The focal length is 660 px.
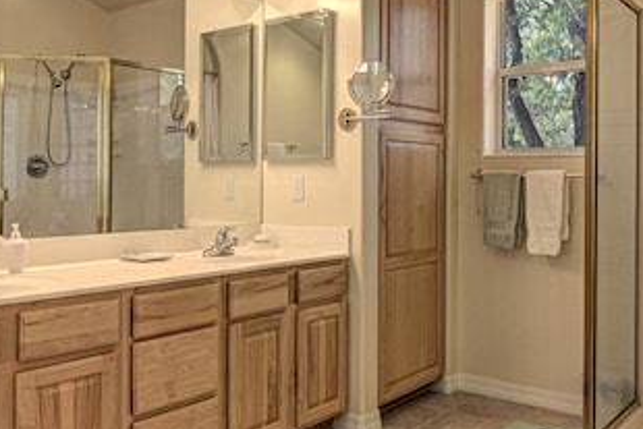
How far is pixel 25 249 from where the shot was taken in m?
2.42

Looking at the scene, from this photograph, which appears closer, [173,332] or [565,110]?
[173,332]

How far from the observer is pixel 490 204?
344 centimetres

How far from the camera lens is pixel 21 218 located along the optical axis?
249 centimetres

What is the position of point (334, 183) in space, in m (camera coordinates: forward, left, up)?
(3.12, -0.07, 0.15)

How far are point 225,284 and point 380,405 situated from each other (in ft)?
3.74

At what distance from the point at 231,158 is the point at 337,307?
0.88 meters

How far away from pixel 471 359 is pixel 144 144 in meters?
2.11

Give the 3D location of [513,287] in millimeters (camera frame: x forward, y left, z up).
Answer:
(3489, -1041, -390)

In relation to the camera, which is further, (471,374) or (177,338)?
(471,374)

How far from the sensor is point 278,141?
3.30 meters

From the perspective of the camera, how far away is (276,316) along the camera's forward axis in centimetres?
273

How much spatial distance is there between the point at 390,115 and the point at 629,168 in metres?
1.11

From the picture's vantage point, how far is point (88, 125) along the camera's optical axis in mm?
2653

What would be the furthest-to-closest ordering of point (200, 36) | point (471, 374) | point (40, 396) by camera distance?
1. point (471, 374)
2. point (200, 36)
3. point (40, 396)

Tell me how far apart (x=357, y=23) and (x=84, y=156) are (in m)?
1.31

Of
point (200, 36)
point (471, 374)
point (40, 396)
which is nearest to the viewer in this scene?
point (40, 396)

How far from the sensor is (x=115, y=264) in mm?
2669

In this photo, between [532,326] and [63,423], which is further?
[532,326]

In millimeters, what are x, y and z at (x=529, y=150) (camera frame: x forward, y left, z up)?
(3444, -1127, 347)

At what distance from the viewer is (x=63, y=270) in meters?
2.49

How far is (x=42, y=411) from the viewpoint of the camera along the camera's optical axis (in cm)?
201

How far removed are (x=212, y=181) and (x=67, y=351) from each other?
4.03 feet
